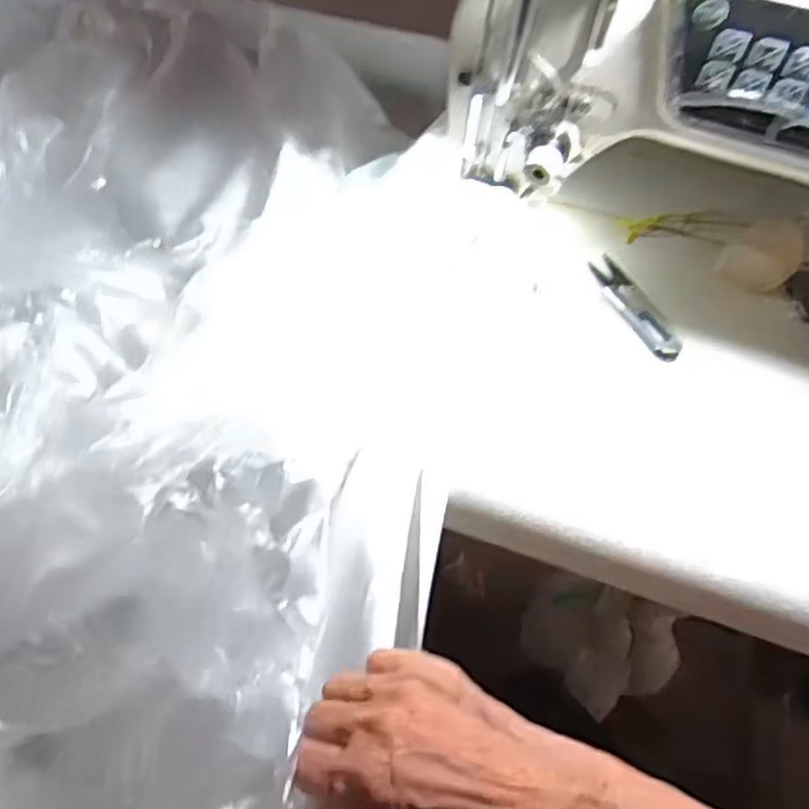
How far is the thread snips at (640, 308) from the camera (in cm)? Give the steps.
Opposite edges: (593, 261), (677, 358)
Real span ≈ 8.4 cm
Apparent span = √((677 − 593)² + (358 − 261)²) = 128 px
Focal length ≈ 740 px
Depth = focal length × real span ÷ apparent span = 740 × 8.4 ÷ 128 = 48.6 cm
